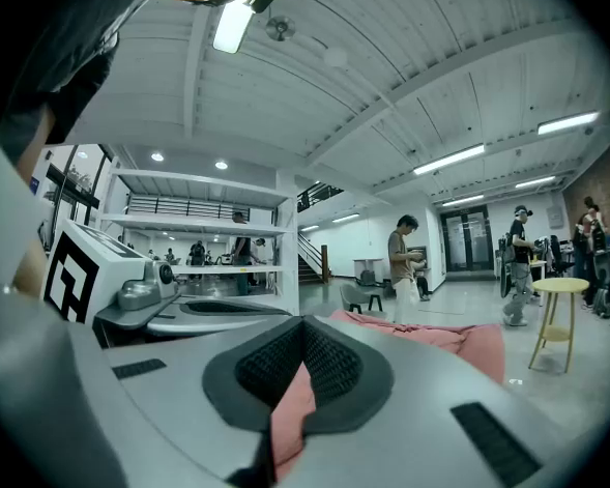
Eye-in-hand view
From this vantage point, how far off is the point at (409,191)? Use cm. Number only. 390.9
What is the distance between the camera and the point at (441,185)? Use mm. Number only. 3361
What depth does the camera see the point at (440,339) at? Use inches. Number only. 14.3
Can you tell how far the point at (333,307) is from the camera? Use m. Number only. 3.191
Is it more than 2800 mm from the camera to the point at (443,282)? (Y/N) Y
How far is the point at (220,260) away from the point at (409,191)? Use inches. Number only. 296.1
